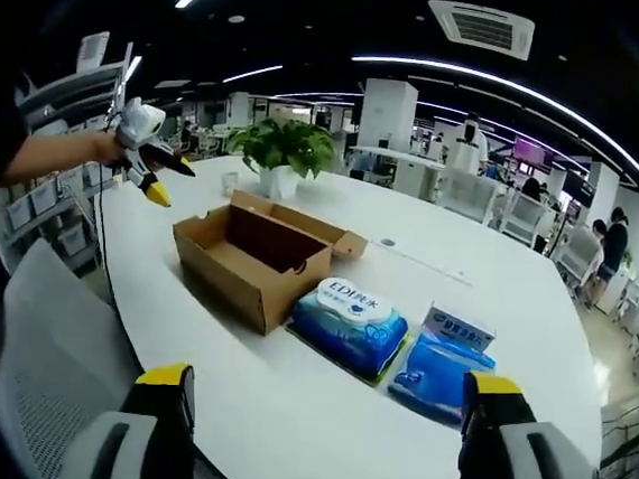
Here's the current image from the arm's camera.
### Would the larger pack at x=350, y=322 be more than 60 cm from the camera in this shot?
no

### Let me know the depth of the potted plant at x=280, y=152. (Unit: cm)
about 70.8 cm

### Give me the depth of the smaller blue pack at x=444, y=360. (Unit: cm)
about 22.5 cm

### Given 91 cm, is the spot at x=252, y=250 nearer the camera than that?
yes

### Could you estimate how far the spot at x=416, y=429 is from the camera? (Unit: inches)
about 7.6 in

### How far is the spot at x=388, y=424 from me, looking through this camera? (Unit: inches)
about 8.0 in

